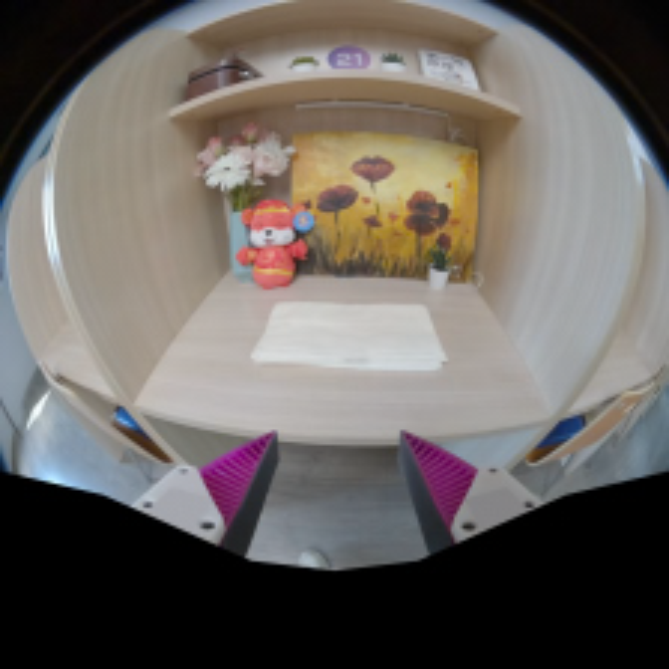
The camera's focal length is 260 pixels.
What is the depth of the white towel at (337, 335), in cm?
50.2
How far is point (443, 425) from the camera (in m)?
0.343
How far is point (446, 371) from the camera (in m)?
0.425
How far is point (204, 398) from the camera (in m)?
0.387
